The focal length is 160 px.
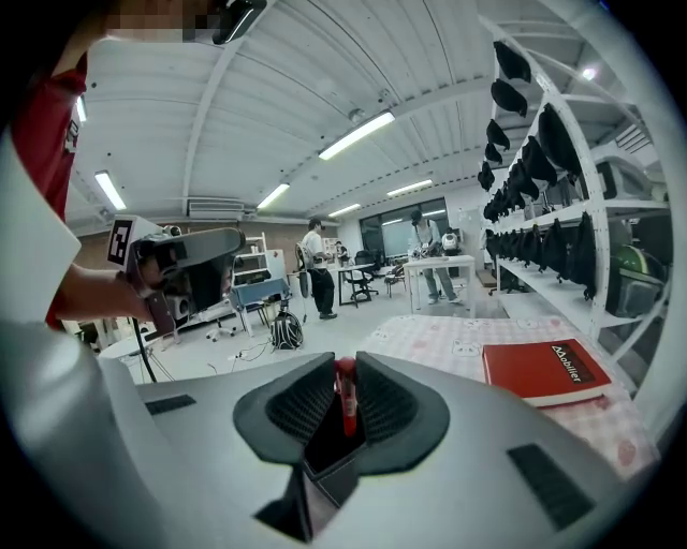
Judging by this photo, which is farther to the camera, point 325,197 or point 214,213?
point 325,197

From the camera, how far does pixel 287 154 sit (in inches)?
95.02

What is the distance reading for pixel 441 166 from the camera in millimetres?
3018

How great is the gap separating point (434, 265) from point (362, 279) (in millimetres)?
1919

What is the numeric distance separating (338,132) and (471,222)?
14.085 ft

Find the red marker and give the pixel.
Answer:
(345,397)

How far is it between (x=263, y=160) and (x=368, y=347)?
3.336m

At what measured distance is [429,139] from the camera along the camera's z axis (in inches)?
91.95

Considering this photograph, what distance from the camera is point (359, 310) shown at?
2933 mm

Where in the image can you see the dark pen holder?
(331, 463)

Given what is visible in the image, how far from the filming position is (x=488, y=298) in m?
2.107

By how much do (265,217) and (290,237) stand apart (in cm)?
106.5

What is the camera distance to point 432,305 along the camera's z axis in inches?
96.85

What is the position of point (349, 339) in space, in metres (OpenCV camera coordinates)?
(0.049, 0.820, 1.922)

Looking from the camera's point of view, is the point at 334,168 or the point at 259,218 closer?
the point at 334,168

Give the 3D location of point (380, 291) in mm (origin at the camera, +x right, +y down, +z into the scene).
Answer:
(887, 451, 4022)

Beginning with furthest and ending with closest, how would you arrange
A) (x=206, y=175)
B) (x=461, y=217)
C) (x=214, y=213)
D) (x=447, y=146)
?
(x=461, y=217) > (x=214, y=213) > (x=447, y=146) > (x=206, y=175)

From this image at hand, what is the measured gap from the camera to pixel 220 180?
99.01 inches

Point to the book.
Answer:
[545, 371]

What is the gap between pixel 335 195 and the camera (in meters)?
4.660
